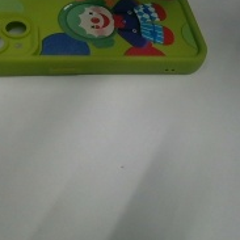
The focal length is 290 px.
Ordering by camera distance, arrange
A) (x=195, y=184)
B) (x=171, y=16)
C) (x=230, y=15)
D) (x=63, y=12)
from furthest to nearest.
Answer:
(x=230, y=15) → (x=171, y=16) → (x=63, y=12) → (x=195, y=184)

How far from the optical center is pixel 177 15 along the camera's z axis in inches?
8.35

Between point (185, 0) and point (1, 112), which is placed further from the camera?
point (185, 0)

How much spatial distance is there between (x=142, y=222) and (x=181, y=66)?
0.104 m

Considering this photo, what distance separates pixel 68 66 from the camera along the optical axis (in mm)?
170

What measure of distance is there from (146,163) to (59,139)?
1.92 inches

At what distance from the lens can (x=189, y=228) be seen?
14.1 cm

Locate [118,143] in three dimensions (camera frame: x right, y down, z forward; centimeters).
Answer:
(-0.1, 1.3, 15.8)

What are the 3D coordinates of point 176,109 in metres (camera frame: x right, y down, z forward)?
(0.035, -0.006, 0.180)

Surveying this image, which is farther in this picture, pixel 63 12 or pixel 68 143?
pixel 63 12

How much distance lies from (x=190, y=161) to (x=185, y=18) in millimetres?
109

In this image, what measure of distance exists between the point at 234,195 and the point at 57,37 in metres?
0.138

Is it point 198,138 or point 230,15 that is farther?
point 230,15

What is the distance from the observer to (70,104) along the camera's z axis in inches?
6.51

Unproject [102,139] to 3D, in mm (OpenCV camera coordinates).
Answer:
(-10, 11, 158)

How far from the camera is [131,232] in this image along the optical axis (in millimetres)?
134

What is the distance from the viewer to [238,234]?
0.145m

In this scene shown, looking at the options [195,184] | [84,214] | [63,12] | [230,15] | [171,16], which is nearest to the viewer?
[84,214]

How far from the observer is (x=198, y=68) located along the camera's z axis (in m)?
0.197

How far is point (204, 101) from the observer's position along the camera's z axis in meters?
0.188

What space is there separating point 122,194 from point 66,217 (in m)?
0.030

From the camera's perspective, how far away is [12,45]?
166mm

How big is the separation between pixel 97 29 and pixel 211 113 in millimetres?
91
